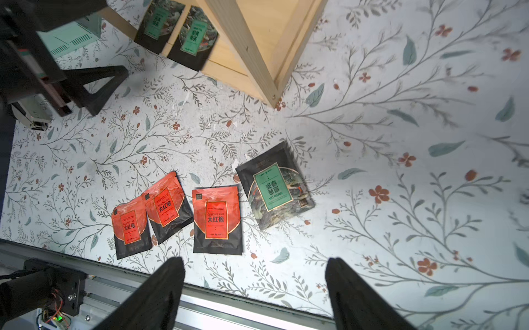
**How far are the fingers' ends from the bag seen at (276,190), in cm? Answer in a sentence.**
The bag seen at (276,190) sits 15.7 centimetres from the gripper's fingertips.

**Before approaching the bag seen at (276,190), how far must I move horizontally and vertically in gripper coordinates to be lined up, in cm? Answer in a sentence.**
To center the bag seen at (276,190) on the tool axis, the gripper moves 2.5 centimetres right and 5.6 centimetres down.

